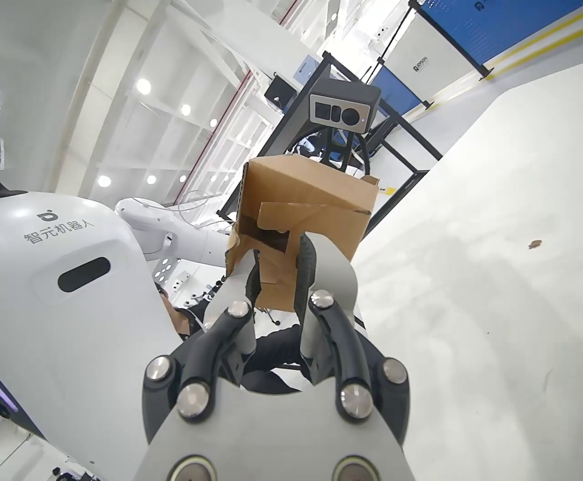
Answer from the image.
measured depth of the spot at pixel (115, 271):
0.30 m.
camera depth of the spot at pixel (164, 347):
0.33 m.
the spot at pixel (192, 99) distance from viewpoint:
3.86 m.
